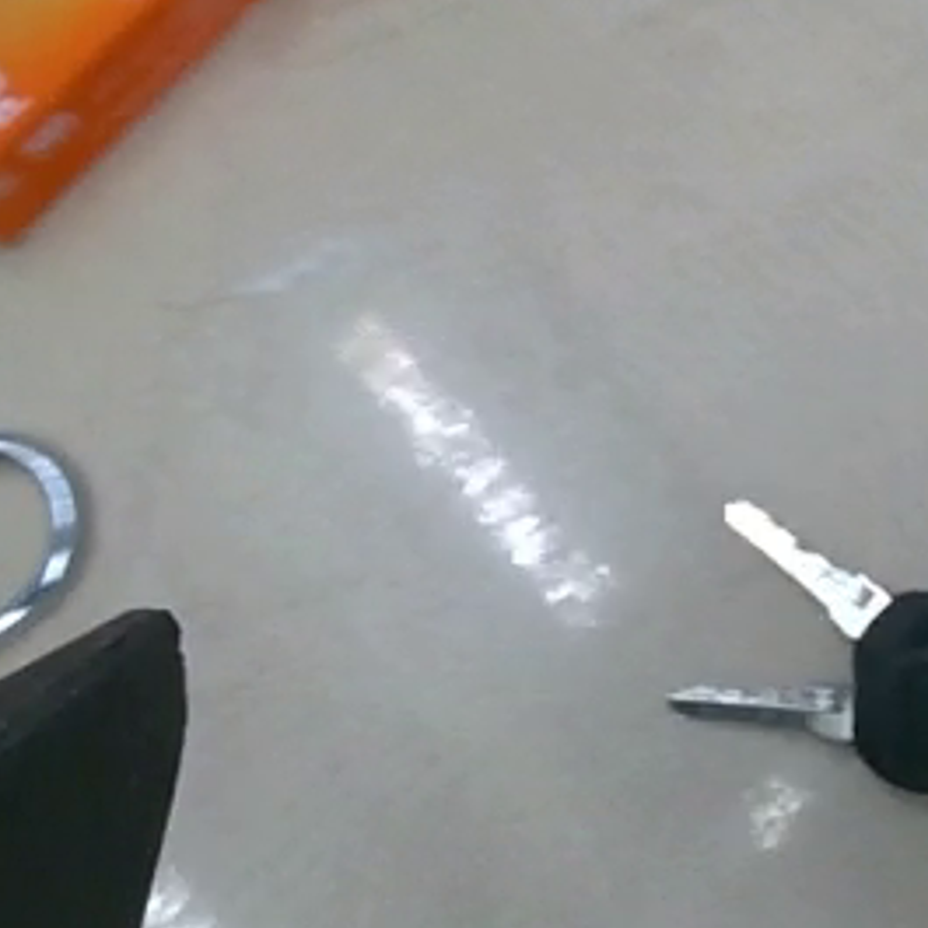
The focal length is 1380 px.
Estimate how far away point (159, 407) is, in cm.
30.5
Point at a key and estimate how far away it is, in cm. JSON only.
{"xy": [852, 600], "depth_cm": 26.6}
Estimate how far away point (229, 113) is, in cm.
32.3
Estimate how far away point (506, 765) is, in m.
0.270
